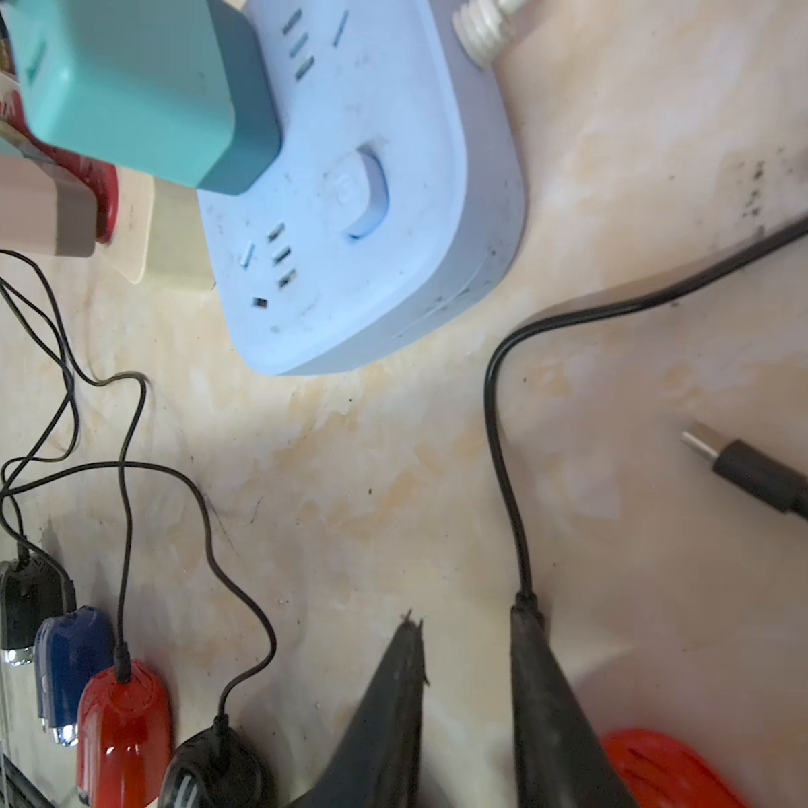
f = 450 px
1. In a pixel editor, which arrow, right or left, would you hold to drag a marker placed on the loose plug over to the blue power strip?
left
2. When laying out callouts, which side of the teal adapter, right or left, is nearer the gripper?
right
3. A curtain is raised over the photo from its bottom edge. Which of the blue power strip or the loose plug gets covered first?
the loose plug
4. Seen from in front of a backlit sign showing this photo, does the blue power strip appear to the right or left of the loose plug?
left
5. Suppose you trimmed away the right half of the picture. Would most of the teal adapter remain?
yes
6. Trimming the image upward from its lower edge, which of the loose plug or the blue power strip is the first to be trimmed off?
the loose plug
